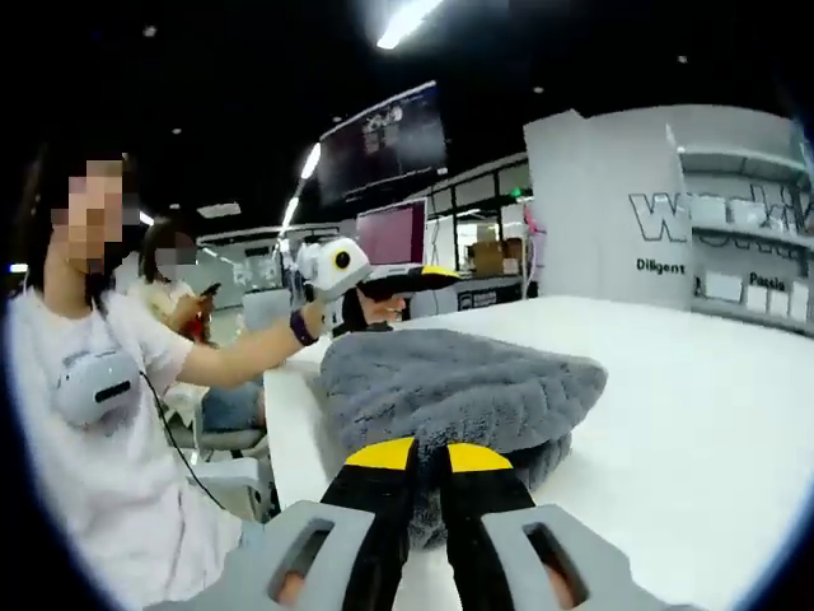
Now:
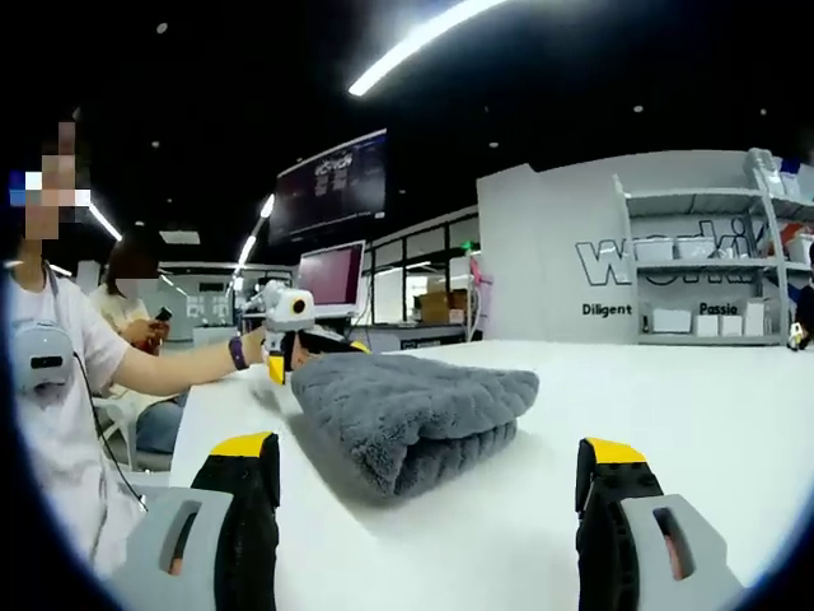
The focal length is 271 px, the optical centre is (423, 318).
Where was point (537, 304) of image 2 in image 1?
[592, 256]
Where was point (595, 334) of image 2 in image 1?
[650, 292]
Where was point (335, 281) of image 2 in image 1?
[398, 240]
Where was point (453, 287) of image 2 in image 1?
[507, 235]
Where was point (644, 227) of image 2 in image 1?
[697, 182]
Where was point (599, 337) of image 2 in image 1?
[654, 297]
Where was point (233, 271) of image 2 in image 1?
[278, 234]
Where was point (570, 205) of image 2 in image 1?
[622, 155]
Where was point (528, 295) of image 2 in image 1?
[583, 246]
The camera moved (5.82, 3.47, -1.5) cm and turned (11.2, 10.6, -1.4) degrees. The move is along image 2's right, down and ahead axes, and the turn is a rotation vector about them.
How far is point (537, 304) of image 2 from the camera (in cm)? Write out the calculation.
In image 1: (592, 256)
Lens distortion: too large to triangulate
Depth by eye ~ 255.8 cm
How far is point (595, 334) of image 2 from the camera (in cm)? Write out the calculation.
In image 1: (650, 292)
Lens distortion: too large to triangulate
Depth by eye ~ 222.7 cm
